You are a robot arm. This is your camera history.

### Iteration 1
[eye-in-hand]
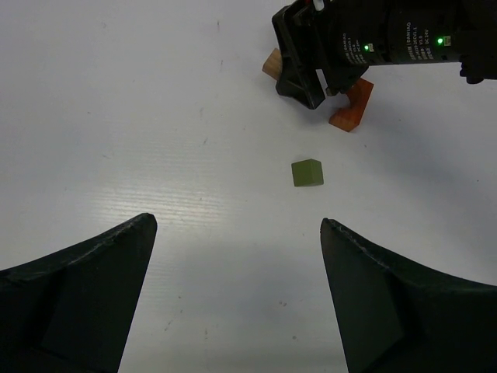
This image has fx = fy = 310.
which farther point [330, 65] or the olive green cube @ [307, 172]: olive green cube @ [307, 172]

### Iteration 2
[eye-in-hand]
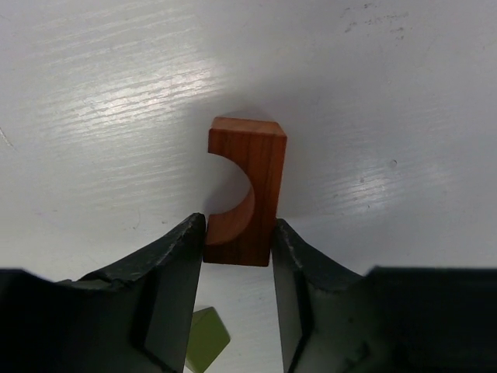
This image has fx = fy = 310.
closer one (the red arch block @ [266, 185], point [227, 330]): red arch block @ [266, 185]
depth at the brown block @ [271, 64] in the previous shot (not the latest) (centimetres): 37.9
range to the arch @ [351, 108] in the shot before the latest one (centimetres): 36.9
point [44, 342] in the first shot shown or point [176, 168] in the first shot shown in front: point [44, 342] in the first shot shown
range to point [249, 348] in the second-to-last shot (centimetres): 34.0
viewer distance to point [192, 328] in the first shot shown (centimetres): 33.6
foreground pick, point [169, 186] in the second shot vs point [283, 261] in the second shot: point [283, 261] in the second shot
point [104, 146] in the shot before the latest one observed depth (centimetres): 35.3
